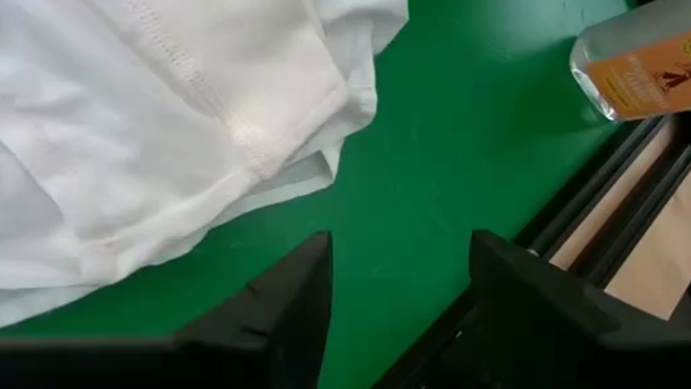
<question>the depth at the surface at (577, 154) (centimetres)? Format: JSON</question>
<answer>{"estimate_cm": 31.8}</answer>
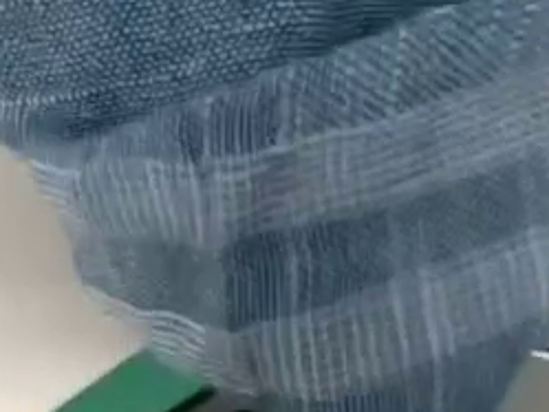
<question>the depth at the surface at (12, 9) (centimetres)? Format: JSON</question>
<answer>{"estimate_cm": 8.8}</answer>
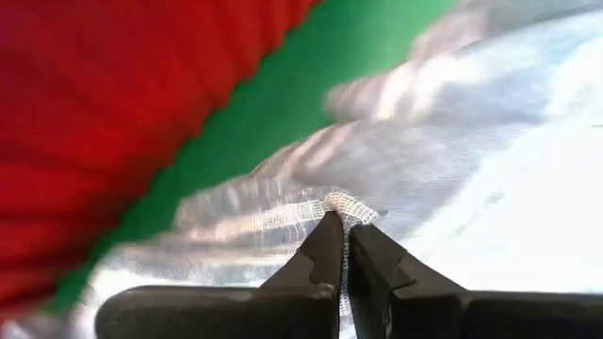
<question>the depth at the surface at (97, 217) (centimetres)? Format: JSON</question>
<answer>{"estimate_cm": 19.8}</answer>
